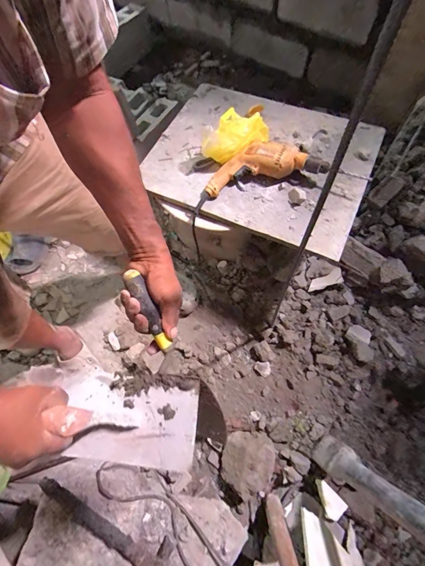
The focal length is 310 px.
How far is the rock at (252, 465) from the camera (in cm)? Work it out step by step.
Endpoints: (246, 431), (246, 500)
Actual span ≈ 17.7 cm
Apparent span = 500 - 431 = 69 px
Depth = focal length · actual span / apparent span = 310 · 17.7 / 69 = 79.5 cm
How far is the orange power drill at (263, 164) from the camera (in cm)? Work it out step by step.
Endpoints: (204, 191), (328, 162)
Actual span ≈ 34.2 cm
Apparent span = √((328 - 204)² + (191 - 162)²) = 127 px
Depth = focal length · actual span / apparent span = 310 · 34.2 / 127 = 83.5 cm
